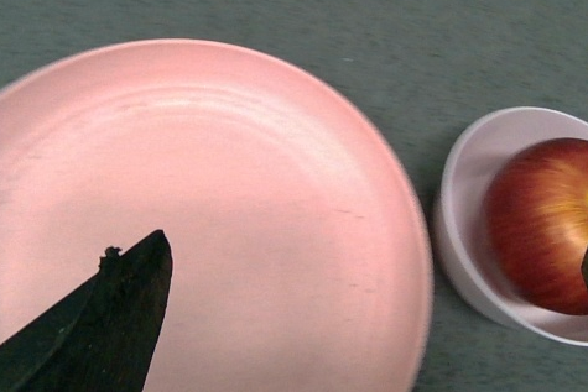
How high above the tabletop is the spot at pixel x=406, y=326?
2.5 centimetres.

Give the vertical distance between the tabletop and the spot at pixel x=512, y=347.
0.0 centimetres.

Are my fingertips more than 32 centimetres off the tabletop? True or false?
False.

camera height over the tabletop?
24.4 centimetres.

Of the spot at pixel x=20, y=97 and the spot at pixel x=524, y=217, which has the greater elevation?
The spot at pixel x=524, y=217.

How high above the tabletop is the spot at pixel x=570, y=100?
0.0 centimetres.

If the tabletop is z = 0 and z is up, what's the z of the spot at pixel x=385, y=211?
2.3 centimetres.

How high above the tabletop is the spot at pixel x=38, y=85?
3.0 centimetres.

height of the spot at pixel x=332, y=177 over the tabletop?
1.5 centimetres.

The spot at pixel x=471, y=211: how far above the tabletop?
1.9 centimetres.

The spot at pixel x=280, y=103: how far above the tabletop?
2.1 centimetres.

